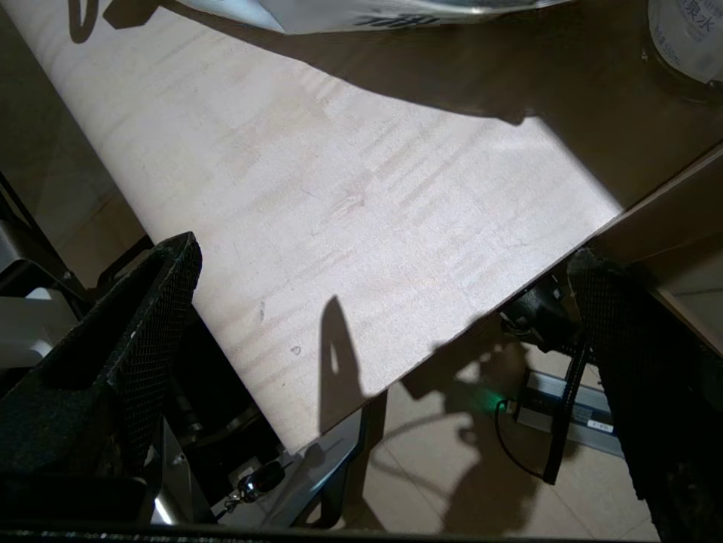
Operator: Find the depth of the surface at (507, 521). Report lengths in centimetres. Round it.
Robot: Around 101 centimetres.
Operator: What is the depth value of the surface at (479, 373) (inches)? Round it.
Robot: Around 42 inches.
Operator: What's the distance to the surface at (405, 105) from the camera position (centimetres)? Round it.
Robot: Around 26 centimetres.
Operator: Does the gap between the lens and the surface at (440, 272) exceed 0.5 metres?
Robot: No.
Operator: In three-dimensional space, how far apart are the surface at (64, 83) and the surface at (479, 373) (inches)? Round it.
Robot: Around 37 inches.
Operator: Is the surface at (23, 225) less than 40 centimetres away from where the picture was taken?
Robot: No.
